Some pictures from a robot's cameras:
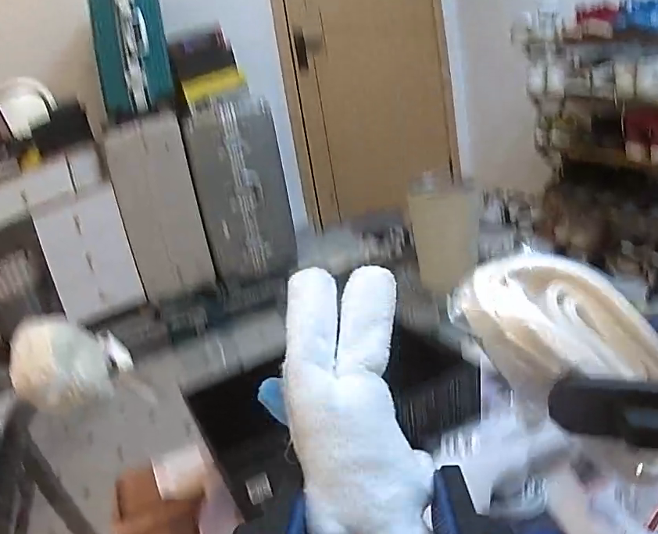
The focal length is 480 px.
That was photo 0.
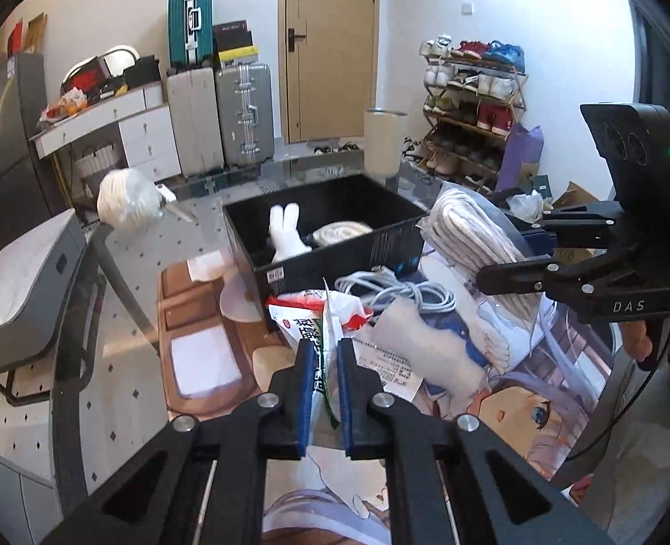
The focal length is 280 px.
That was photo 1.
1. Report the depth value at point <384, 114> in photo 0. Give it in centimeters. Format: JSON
{"value_cm": 244.8}
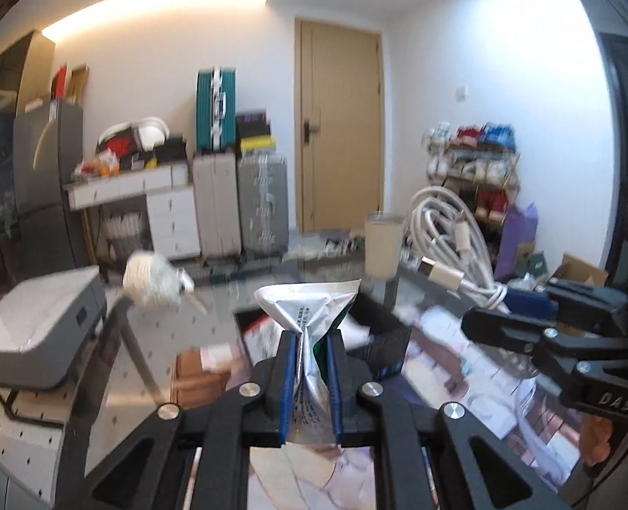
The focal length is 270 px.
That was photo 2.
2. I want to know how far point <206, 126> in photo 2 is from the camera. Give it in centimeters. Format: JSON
{"value_cm": 150.8}
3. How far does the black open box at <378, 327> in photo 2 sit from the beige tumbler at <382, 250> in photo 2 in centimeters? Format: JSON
{"value_cm": 23.0}
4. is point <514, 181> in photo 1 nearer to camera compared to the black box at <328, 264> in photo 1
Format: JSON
{"value": false}
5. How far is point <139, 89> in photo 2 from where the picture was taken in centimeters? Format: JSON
{"value_cm": 152.0}
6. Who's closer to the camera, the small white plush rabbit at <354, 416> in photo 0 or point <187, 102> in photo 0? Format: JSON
{"value": "small white plush rabbit at <354, 416> in photo 0"}
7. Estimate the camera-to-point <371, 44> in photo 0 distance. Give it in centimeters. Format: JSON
{"value_cm": 229.8}
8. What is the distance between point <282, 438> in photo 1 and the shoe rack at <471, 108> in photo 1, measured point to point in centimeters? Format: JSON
{"value_cm": 183.0}
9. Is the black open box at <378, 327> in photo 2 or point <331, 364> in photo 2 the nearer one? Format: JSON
{"value": "point <331, 364> in photo 2"}
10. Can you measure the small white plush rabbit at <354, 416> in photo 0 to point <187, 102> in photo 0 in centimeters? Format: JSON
{"value_cm": 185.9}
